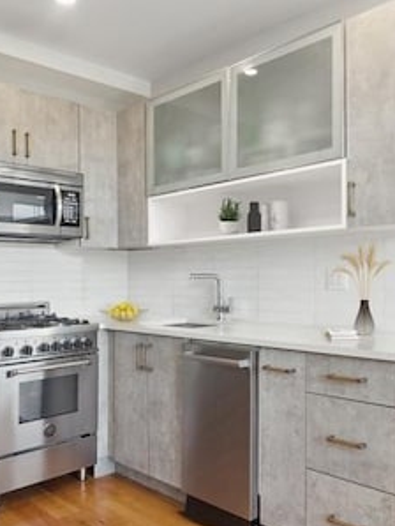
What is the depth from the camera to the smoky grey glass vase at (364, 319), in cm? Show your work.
Edges: (363, 299), (364, 335)
True span across the view ≈ 17.7 cm
Apparent span = sqrt((364 - 363)^2 + (335 - 299)^2) = 36 px
Focal length ≈ 530 px
Depth = focal length * true span / apparent span = 530 * 17.7 / 36 = 260.6 cm
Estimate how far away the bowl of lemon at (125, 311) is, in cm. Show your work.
Edges: (104, 311), (142, 311)
True span across the view ≈ 26.7 cm
Apparent span = 142 - 104 = 38 px
Depth = focal length * true span / apparent span = 530 * 26.7 / 38 = 372.4 cm
